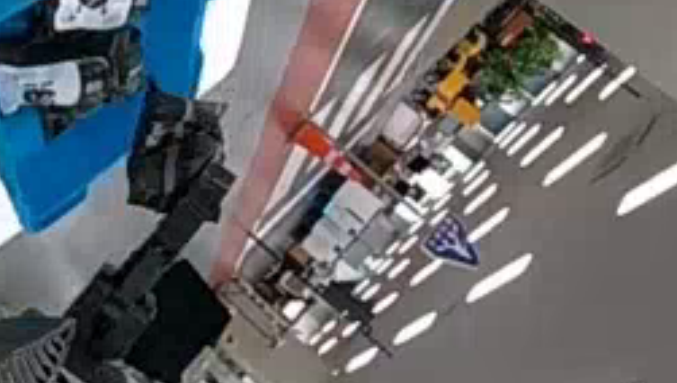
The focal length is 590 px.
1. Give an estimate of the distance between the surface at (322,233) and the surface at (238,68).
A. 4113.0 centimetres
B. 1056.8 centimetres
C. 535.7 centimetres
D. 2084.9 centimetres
C. 535.7 centimetres
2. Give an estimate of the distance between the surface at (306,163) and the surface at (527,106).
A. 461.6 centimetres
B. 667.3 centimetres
A. 461.6 centimetres
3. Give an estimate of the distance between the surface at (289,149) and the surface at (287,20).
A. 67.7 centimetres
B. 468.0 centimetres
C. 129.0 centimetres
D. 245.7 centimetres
D. 245.7 centimetres
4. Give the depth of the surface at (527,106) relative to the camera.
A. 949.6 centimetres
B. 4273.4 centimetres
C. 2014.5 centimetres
A. 949.6 centimetres
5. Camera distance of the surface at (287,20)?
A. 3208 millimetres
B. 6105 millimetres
A. 3208 millimetres
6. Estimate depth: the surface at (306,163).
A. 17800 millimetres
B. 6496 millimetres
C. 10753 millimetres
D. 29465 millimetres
B. 6496 millimetres
